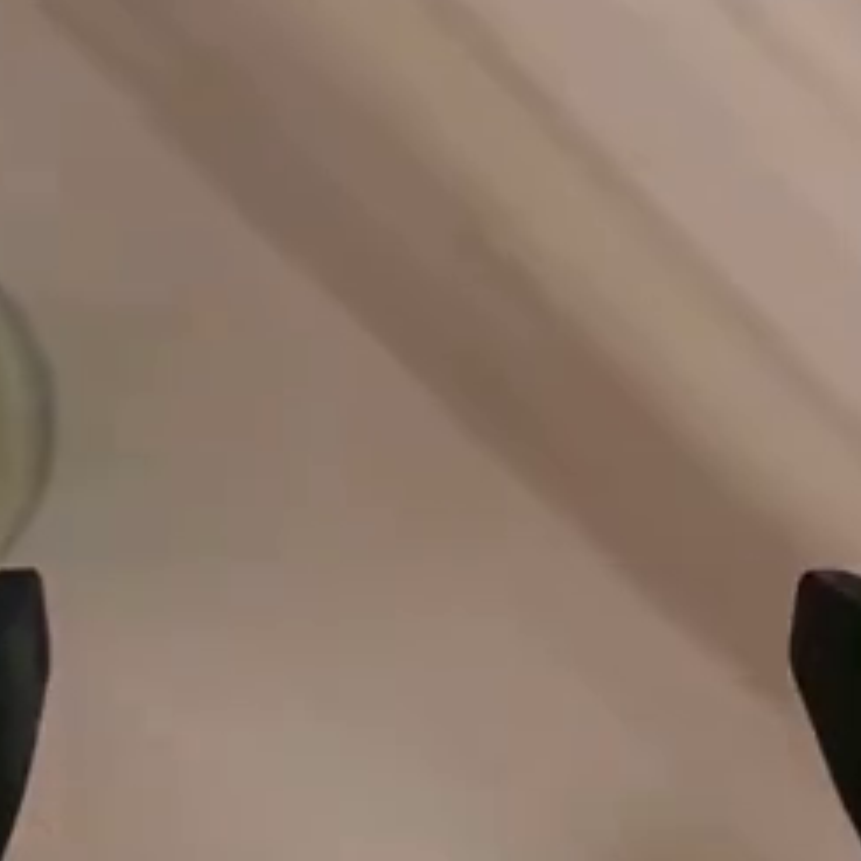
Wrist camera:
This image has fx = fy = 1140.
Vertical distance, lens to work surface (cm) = 19.6
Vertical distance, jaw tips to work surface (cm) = 9.1
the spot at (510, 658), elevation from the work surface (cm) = 0.0
